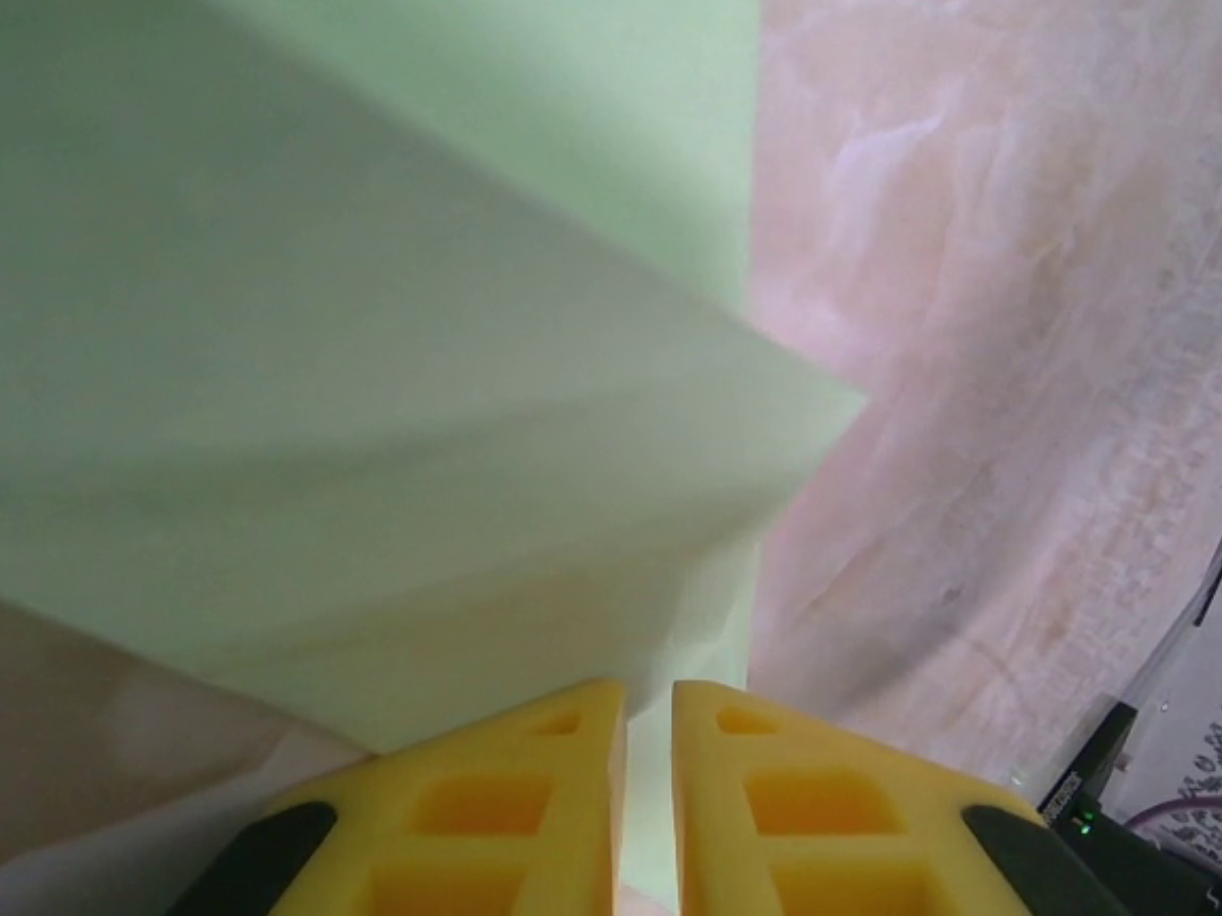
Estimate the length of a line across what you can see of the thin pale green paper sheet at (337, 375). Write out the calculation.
True span ≈ 4.0 cm
Endpoints: (200, 676), (443, 144)
Span in pixels = √((443 - 200)² + (676 - 144)²) = 585 px
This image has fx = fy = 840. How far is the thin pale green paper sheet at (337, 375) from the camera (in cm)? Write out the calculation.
Depth = focal length × true span / span in pixels = 840 × 4.0 / 585 = 5.7 cm
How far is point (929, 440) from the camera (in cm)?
13.1
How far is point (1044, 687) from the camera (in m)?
0.280
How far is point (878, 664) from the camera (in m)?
0.153
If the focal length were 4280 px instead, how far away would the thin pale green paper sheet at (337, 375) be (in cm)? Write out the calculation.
Depth = focal length × true span / span in pixels = 4280 × 4.0 / 585 = 29.3 cm
